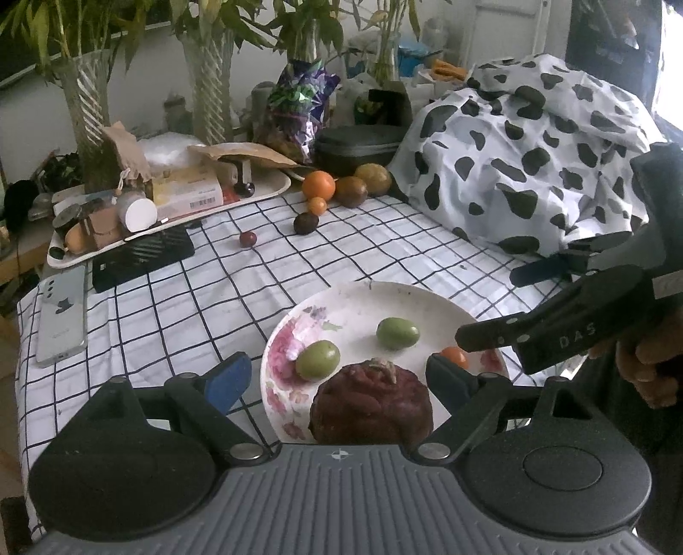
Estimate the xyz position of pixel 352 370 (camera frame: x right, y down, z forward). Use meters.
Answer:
(0.008, 0.052, 0.186)

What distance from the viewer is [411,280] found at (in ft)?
1.200

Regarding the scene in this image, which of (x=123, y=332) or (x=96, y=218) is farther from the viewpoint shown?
(x=96, y=218)

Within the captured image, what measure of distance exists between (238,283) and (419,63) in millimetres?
1153

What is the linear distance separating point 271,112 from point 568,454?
612 millimetres

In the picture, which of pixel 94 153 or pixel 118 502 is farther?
pixel 94 153

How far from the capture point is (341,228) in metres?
0.441

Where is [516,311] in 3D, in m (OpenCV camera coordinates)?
(0.211, 0.032, 0.336)

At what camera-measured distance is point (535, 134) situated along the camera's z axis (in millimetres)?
507

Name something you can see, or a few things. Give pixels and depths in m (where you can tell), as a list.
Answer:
- small orange fruit (456, 356)
- phone (61, 316)
- large dark red fruit (370, 405): 0.166 m
- white flowered plate (363, 299): 0.308 m

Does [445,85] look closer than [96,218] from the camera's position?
No

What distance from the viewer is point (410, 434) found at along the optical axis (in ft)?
0.531

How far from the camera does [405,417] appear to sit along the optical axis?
164 millimetres

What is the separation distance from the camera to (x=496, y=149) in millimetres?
514

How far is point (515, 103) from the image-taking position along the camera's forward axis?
550mm

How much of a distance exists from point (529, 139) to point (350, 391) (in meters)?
0.611

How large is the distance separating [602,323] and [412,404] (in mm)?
115

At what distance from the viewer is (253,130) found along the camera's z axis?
0.841 meters
